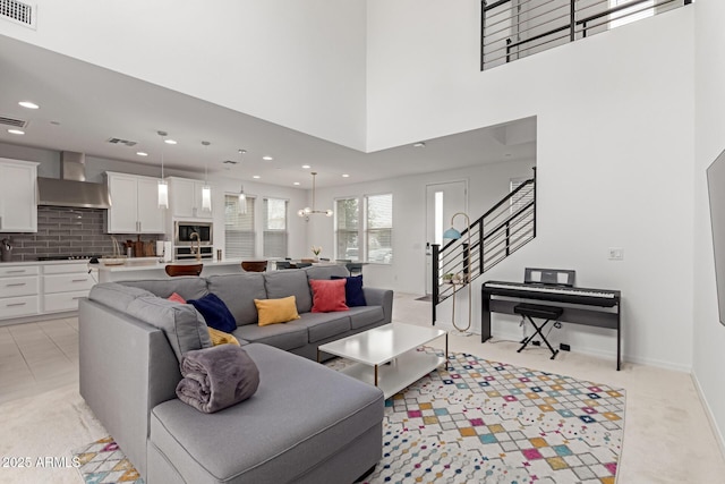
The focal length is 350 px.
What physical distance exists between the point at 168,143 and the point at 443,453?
5.41 meters

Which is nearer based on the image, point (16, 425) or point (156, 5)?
point (16, 425)

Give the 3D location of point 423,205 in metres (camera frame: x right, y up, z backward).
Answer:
(1.31, 0.78, -7.61)

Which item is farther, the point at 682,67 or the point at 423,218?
the point at 423,218

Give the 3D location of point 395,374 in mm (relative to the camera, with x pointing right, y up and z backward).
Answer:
(277, -1099, -2922)

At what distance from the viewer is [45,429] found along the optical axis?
2.31 m

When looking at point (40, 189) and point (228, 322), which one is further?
point (40, 189)

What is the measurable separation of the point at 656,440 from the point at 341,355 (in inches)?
81.7

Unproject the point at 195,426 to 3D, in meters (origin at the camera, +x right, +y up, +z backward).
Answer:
(-0.71, -0.78, -1.49)

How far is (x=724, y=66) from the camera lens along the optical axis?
218cm

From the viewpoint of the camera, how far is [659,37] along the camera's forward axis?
3.47m

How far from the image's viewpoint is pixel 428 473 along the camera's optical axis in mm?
1882

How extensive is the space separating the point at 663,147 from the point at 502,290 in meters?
2.07

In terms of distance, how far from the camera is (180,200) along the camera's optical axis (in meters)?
6.80

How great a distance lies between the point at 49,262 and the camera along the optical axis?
5320mm

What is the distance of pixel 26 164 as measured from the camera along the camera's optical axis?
17.3 feet

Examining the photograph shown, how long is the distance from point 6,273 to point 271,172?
14.5 feet

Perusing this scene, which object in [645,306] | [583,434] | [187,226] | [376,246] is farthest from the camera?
[376,246]

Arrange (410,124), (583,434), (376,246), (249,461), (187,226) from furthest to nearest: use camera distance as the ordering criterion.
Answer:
(376,246)
(187,226)
(410,124)
(583,434)
(249,461)

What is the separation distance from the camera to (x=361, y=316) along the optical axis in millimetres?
3836

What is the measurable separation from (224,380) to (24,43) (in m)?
2.99

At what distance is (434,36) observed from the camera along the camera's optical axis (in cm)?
504

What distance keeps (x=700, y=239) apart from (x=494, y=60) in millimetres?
3082
